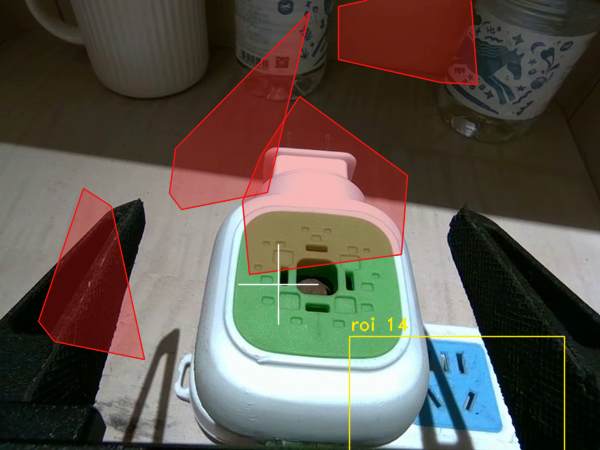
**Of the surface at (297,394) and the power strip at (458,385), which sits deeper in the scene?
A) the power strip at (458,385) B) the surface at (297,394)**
A) the power strip at (458,385)

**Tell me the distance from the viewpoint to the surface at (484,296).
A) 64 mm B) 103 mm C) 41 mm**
B) 103 mm

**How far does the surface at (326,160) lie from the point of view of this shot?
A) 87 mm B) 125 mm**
B) 125 mm

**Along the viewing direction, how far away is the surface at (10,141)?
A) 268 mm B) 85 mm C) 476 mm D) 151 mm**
A) 268 mm

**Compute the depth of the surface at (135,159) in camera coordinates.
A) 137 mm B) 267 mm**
B) 267 mm

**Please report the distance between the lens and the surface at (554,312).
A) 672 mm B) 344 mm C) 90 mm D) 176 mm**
C) 90 mm

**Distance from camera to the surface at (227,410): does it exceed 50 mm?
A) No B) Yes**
B) Yes

